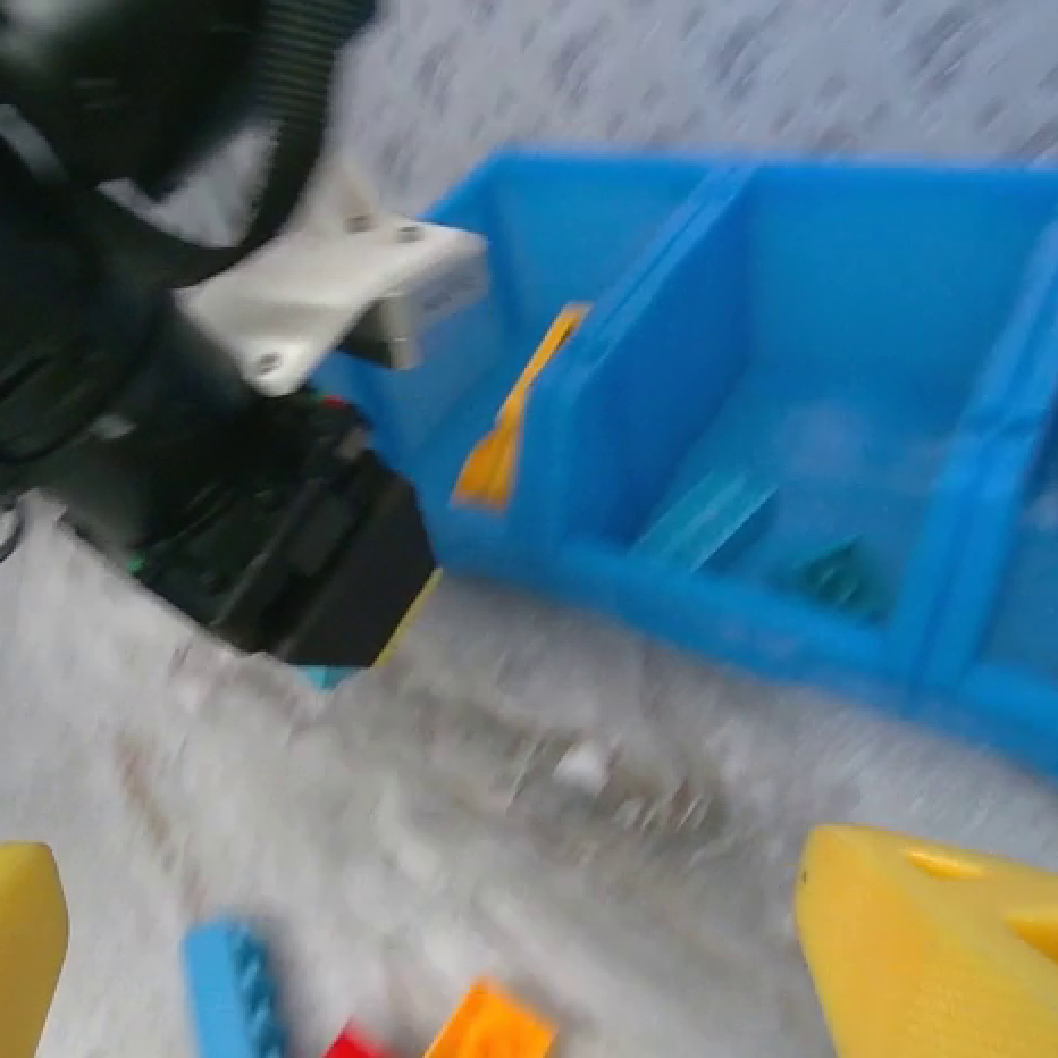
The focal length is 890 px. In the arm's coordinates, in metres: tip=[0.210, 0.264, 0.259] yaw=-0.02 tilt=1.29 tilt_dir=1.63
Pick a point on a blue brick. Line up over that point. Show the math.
Blue brick: at (234, 1006)
Where the gripper would land: below the image
Offset right in the image: about -0.125 m
Offset up in the image: about 0.072 m
Image right, in the arm's axes = (cos(yaw), sin(yaw)) = (cos(-0.02), sin(-0.02)) = (1.000, -0.020)
Image up, in the arm's axes = (-sin(yaw), cos(yaw)) = (0.020, 1.000)
Move = offset right * image right + offset up * image up = -0.125 * (1.000, -0.020) + 0.072 * (0.020, 1.000) = (-0.124, 0.074) m
Goal = tip + move = (0.210, 0.264) + (-0.124, 0.074) = (0.086, 0.338) m
Length of the move = sqrt((-0.124)^2 + 0.074^2) = 0.144 m
Lined up before moving (within 0.02 m)? 0.144 >= 0.02, so no
